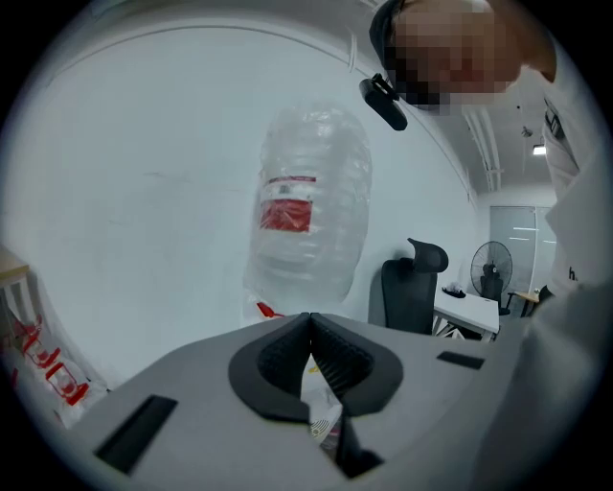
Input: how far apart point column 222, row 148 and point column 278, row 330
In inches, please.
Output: ~19 in.
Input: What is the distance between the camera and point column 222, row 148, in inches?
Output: ~14 in.
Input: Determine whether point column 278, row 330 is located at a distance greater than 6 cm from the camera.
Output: Yep.
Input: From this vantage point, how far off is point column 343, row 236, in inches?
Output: ~10 in.
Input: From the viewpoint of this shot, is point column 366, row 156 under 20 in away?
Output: Yep.
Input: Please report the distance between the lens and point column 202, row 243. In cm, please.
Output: ~35 cm.
